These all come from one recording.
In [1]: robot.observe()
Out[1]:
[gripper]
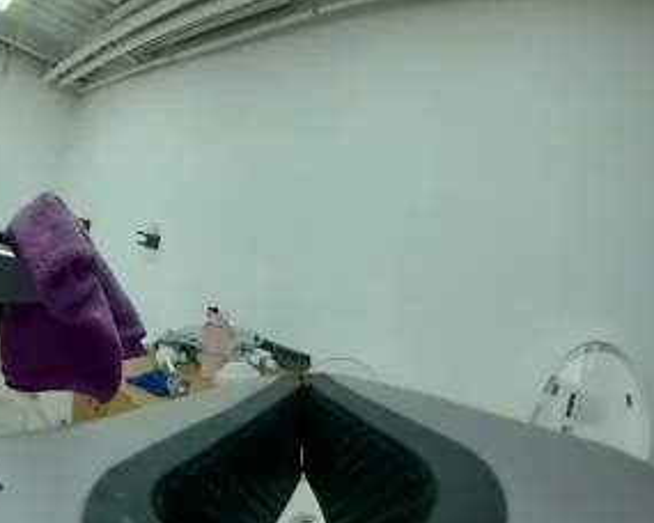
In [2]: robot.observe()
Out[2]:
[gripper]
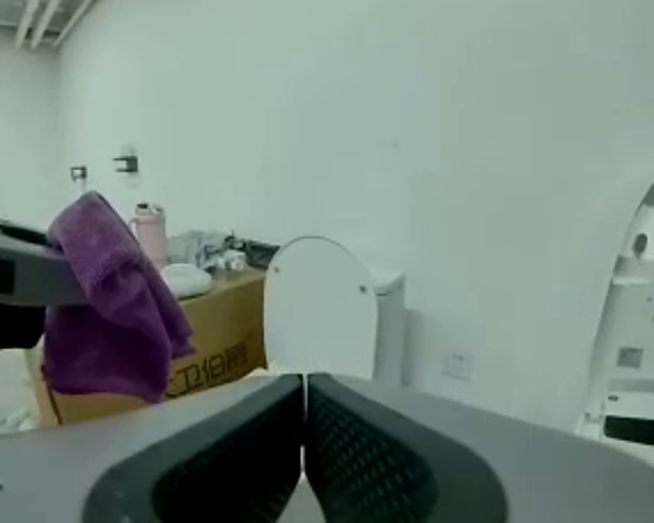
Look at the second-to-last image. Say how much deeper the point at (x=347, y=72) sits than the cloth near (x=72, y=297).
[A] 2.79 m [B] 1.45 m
[B]
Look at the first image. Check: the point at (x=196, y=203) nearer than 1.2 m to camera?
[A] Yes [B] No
[B]
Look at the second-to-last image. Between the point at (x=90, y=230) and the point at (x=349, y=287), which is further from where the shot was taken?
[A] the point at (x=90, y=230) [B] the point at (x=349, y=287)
[A]
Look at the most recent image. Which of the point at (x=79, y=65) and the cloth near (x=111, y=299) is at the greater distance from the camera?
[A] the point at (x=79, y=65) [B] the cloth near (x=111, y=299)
[A]
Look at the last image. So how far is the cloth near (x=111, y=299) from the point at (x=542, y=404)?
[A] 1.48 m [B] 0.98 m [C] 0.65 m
[B]
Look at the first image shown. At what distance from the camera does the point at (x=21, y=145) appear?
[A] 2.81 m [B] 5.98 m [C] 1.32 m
[A]
